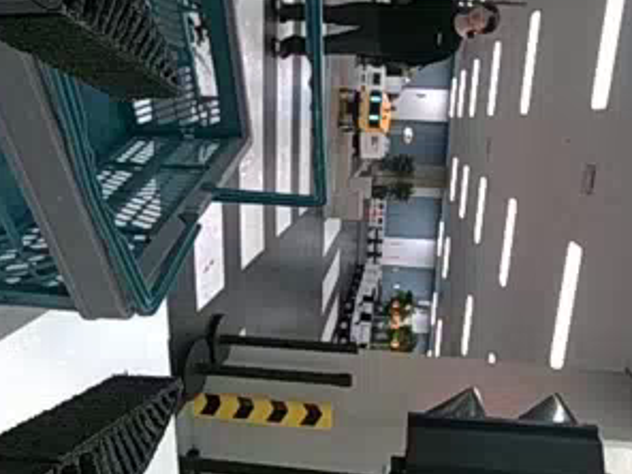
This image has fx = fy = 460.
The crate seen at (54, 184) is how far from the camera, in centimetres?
Looks like 26.8cm.
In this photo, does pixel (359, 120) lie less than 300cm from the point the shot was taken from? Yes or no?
no
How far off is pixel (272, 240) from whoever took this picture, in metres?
4.100m.
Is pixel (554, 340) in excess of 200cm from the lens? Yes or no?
yes
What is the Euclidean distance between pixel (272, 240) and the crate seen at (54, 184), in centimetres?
That's roughly 384.0cm.
